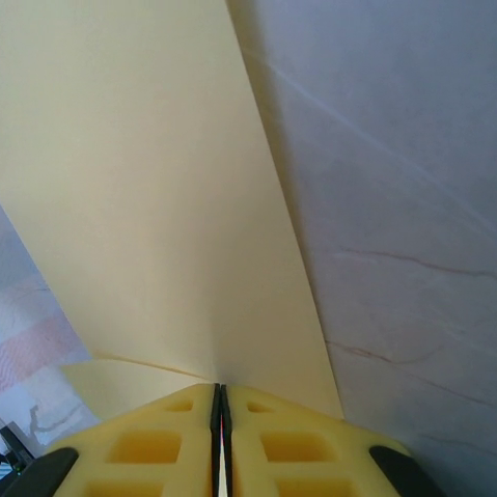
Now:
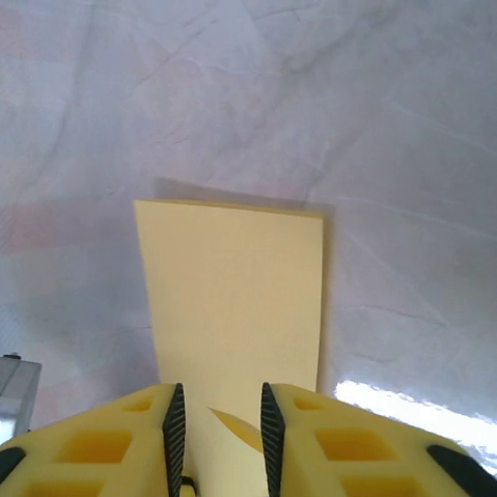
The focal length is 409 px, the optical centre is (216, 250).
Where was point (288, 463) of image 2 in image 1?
on the gripper
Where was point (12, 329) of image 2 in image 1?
out of view
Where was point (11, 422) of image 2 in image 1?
moved
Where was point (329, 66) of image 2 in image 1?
out of view
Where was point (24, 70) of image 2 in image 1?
out of view
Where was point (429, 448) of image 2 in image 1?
on the gripper
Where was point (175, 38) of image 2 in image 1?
out of view
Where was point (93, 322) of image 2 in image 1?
out of view
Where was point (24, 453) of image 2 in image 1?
on the gripper
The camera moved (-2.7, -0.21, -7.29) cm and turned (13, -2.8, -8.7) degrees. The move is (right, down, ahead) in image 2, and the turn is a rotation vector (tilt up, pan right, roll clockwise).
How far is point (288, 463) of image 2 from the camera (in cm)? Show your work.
In image 1: it moves with the camera, so can't triangulate
Depth ≈ 6.7 cm
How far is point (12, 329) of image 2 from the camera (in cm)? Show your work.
In image 1: out of view, so can't triangulate
Depth ≈ 47.4 cm
